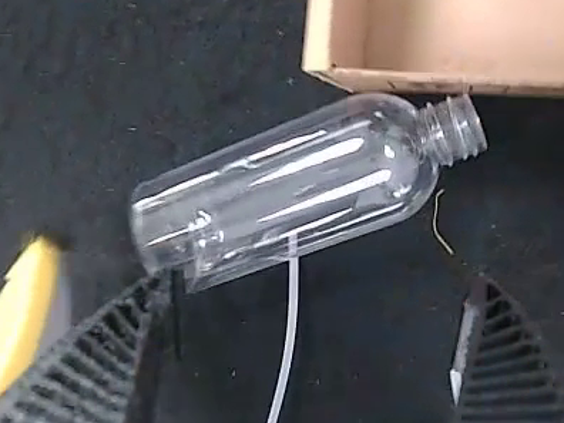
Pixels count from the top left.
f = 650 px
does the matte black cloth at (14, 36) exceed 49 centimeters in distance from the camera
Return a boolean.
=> false
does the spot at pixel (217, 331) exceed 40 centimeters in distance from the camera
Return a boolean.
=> false
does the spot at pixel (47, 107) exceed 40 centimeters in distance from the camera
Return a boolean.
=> false
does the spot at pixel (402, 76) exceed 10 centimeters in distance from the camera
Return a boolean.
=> true
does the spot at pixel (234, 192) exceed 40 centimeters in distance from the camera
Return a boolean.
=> false
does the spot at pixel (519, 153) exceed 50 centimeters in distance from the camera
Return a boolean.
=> false
